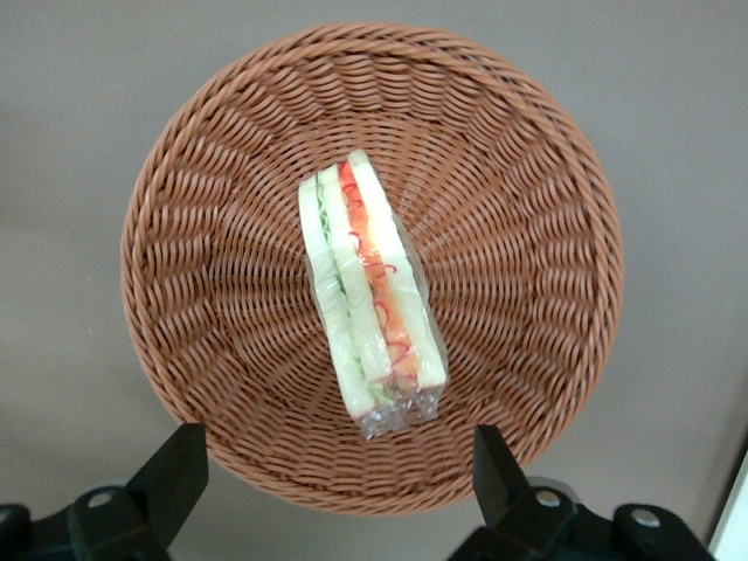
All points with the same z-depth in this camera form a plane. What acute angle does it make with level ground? 11°
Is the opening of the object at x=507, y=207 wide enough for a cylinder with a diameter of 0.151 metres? Yep
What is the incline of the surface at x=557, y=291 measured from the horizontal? 62°
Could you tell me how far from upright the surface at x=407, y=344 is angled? 53°
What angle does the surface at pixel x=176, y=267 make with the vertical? 31°
